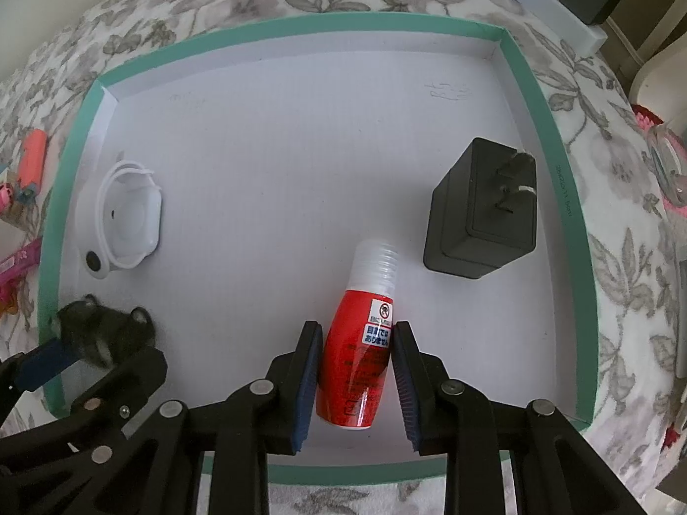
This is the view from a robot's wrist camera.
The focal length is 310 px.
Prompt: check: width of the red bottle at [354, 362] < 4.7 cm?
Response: Yes

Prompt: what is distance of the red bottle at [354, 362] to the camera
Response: 10.3 cm

